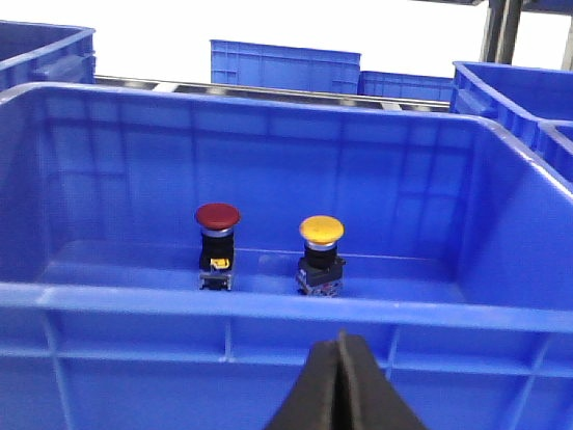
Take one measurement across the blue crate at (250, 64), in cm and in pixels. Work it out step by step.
True size ~ 38.2 cm
Edges: (212, 60), (358, 74)
Size in pixels = sqrt((358 - 212)**2 + (74 - 60)**2) = 147 px
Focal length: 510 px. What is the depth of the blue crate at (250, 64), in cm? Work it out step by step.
Distance from the camera = focal length * true size / size in pixels = 510 * 38.2 / 147 = 132.5 cm
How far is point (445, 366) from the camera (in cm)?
21.6
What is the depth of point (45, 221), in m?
0.466
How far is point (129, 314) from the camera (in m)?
0.197
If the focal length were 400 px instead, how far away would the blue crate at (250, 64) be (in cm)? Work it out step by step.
Distance from the camera = focal length * true size / size in pixels = 400 * 38.2 / 147 = 103.9 cm
